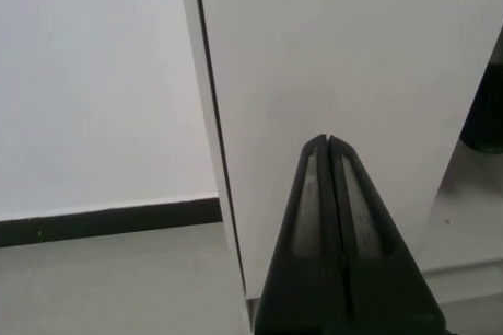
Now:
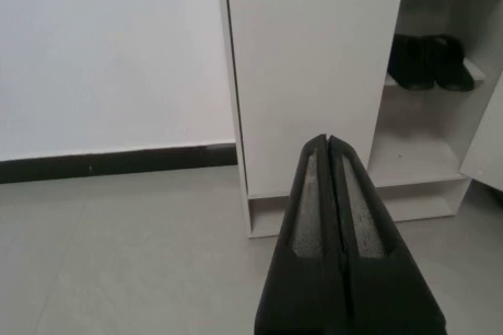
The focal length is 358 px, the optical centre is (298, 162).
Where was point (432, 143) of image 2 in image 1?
[487, 202]
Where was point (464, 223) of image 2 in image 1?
out of view
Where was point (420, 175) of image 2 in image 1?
[478, 253]
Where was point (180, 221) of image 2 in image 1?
[154, 309]
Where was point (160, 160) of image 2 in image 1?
[130, 220]
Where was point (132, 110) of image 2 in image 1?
[88, 162]
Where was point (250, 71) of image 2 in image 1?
[241, 148]
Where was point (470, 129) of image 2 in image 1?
out of view
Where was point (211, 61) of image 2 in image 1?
[191, 99]
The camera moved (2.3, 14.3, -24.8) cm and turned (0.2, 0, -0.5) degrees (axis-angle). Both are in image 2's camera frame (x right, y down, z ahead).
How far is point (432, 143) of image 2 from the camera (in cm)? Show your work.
Same point in image 1: (487, 202)
Lens distortion: small
Without the rotation = (487, 202) rotated by (-0.2, 0, 0.5) degrees = (487, 205)
Parallax in y = 205 - 143 = 62 px
Pixels from centre = 205 - 162 = 43 px
Depth = (focal length * move down - pixels from centre * move ahead) / parallax = (358 * 14.3 - 43 * (-24.8)) / 62 = (5119.4 - (-1066.4)) / 62 = 6185.8 / 62 = 99.8 cm
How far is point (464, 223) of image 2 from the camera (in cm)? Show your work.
Same point in image 1: out of view, so can't triangulate
Depth by eye ≈ 101.7 cm
